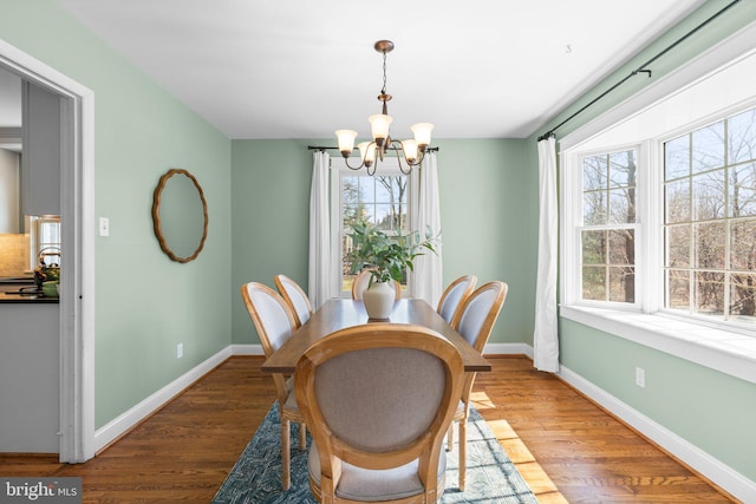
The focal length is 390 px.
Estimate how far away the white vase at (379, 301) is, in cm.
222.7
